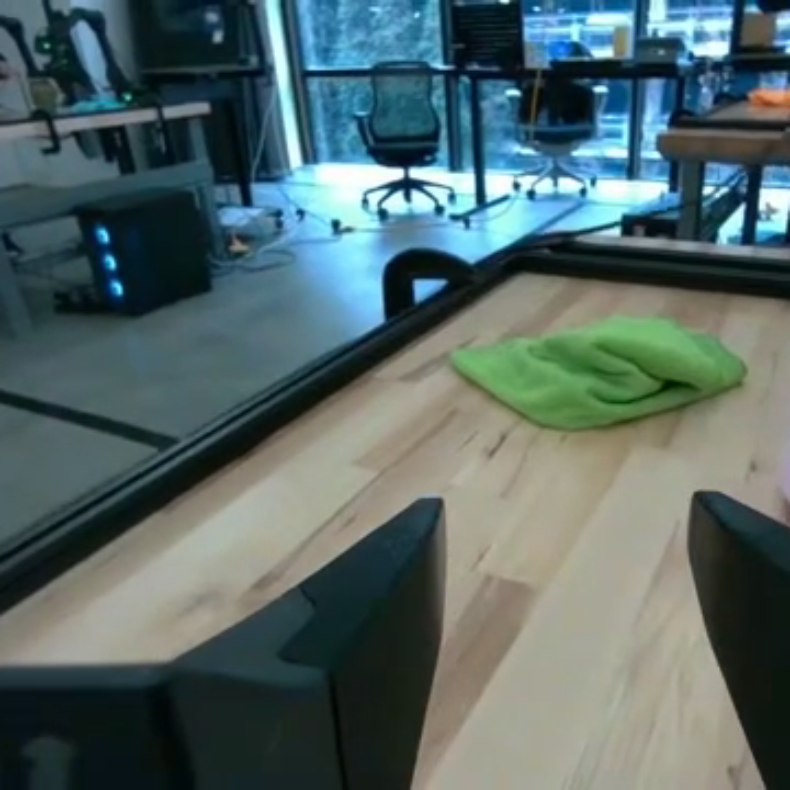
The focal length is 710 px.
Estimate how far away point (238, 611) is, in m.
0.329
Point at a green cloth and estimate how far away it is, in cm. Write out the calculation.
Position in the image: (591, 376)
Opposite edges: (495, 395), (723, 347)
Span in pixels = √((723 − 495)² + (395 − 347)²) = 233 px
Actual span ≈ 17.0 cm
Distance from the camera = focal length × actual span ÷ span in pixels = 710 × 17.0 ÷ 233 = 51.8 cm
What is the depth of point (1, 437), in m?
2.244
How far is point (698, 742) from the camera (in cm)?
26.0
